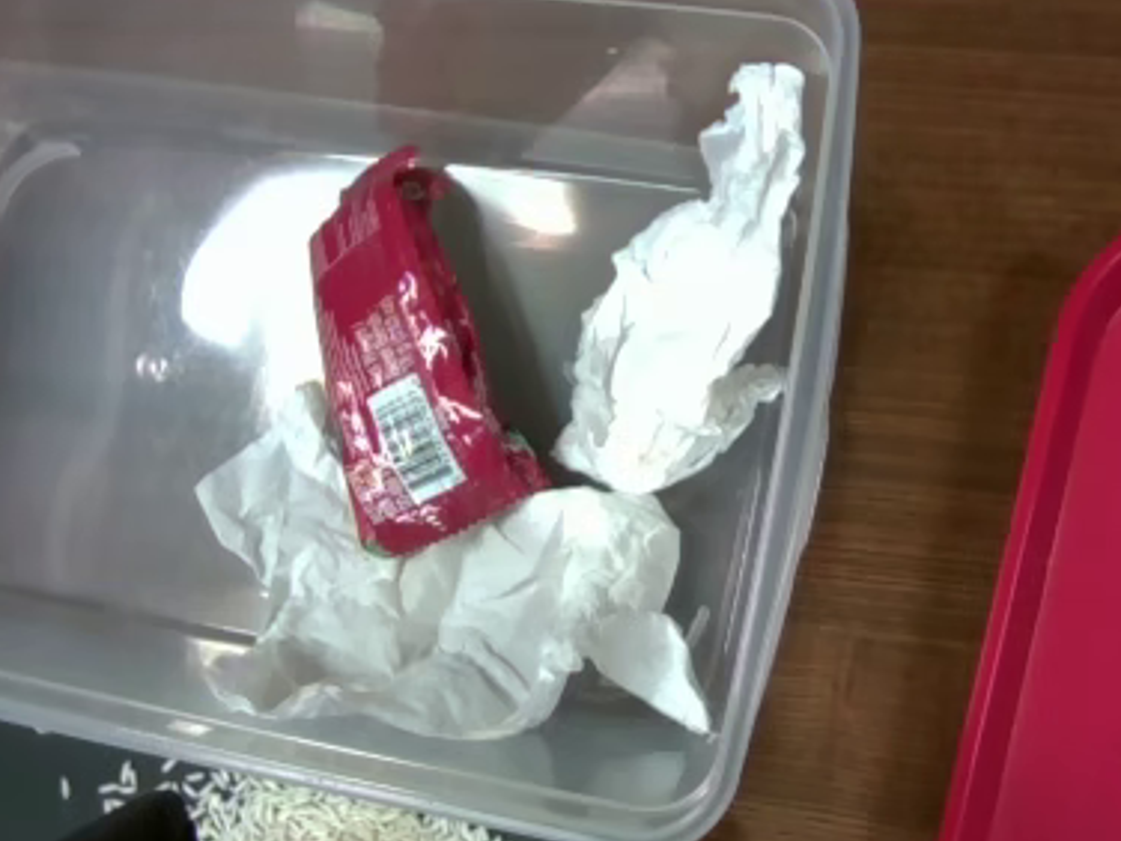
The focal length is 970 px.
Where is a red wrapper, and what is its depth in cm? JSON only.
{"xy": [442, 469], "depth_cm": 26.3}
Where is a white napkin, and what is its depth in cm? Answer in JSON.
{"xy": [433, 642], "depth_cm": 26.4}
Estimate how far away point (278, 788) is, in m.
0.298
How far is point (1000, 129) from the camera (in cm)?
29.4
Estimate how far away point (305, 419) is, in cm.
28.0
